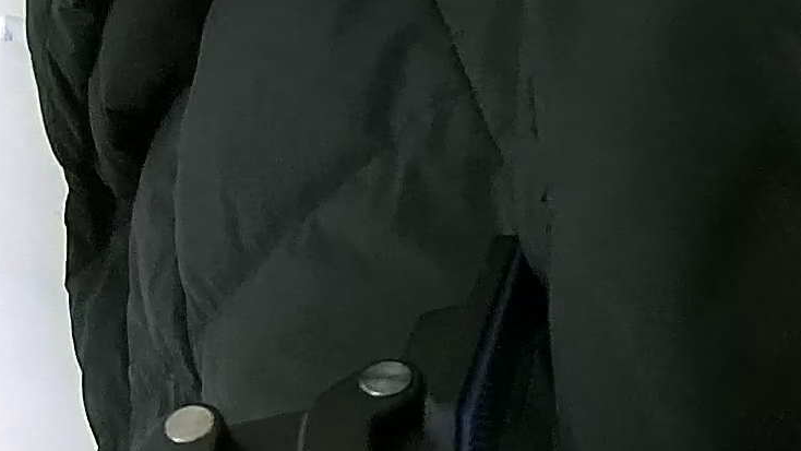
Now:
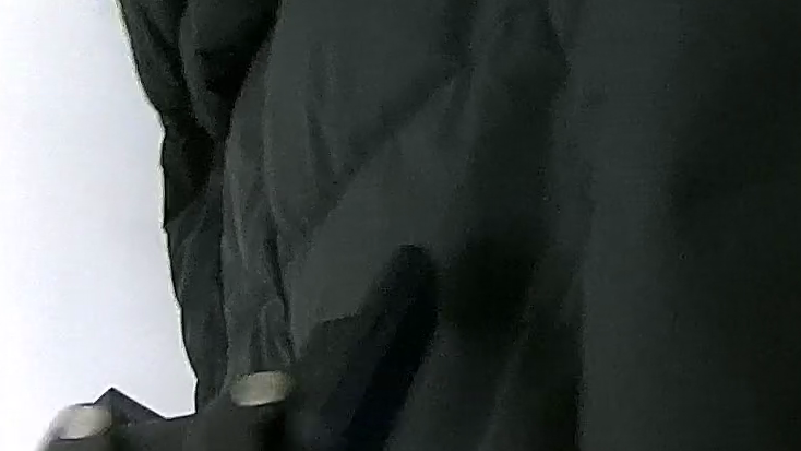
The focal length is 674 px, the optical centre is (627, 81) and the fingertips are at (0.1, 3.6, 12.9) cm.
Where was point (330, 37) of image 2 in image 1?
[245, 104]
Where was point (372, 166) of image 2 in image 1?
[289, 241]
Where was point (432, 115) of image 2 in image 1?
[354, 193]
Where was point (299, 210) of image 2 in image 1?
[209, 280]
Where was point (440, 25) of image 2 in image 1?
[361, 103]
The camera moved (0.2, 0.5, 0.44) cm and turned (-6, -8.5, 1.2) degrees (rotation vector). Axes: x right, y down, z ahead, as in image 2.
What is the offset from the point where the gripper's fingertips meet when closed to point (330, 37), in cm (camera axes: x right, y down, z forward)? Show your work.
Match in image 1: (245, 104)
Lens distortion: too large to triangulate
Estimated depth ~ 21.7 cm
Right of the camera ~ -10.3 cm
Down from the camera ~ -1.5 cm
From the fingertips = (right, down, depth) - fingertips = (-10.3, -1.5, 21.7) - (0.1, 3.6, 12.9) = (-10.4, -5.1, 8.8) cm
If I closed now, would that point be between the fingertips? no
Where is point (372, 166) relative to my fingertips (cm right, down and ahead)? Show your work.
Match in image 1: (289, 241)
Lens distortion: too large to triangulate
Estimated depth ~ 17.9 cm
Right of the camera ~ -7.2 cm
Down from the camera ~ 2.4 cm
From the fingertips = (right, down, depth) - fingertips = (-7.2, 2.4, 17.9) - (0.1, 3.6, 12.9) = (-7.3, -1.2, 5.0) cm
If I closed now, would that point be between the fingertips? no
